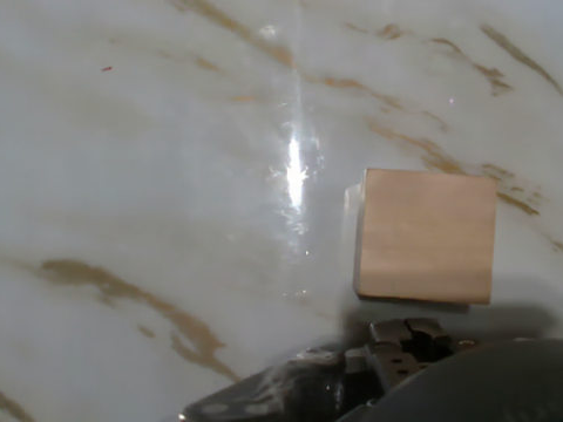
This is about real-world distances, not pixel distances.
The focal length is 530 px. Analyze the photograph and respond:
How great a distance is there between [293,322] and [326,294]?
2.0cm

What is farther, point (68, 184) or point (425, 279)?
point (68, 184)

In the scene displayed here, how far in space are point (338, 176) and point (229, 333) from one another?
0.294ft

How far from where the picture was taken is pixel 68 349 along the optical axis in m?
0.254

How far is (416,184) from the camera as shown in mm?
199

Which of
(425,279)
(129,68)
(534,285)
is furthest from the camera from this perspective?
(129,68)

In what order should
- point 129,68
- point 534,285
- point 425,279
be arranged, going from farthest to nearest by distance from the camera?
1. point 129,68
2. point 534,285
3. point 425,279

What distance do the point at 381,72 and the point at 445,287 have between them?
0.111m

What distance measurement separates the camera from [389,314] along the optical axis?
24.4cm

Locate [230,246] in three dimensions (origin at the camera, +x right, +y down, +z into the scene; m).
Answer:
(-0.024, 0.017, 0.252)

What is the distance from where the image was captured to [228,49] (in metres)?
0.258

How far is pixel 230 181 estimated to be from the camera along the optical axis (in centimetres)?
25.4

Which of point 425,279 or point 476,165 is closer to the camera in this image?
point 425,279

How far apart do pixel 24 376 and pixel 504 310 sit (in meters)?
0.225

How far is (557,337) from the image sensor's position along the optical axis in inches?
9.37

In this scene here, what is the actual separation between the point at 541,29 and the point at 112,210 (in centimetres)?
22.1

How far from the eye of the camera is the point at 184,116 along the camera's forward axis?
0.844 ft

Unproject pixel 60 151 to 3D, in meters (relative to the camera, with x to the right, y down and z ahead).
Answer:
(-0.105, -0.028, 0.261)

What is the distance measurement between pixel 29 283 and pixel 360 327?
15.6cm

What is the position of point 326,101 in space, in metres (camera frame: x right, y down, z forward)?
(0.022, -0.052, 0.252)

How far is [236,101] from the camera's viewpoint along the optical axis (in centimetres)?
25.6

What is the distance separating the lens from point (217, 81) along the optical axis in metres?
0.257

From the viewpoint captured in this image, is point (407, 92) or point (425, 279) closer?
point (425, 279)
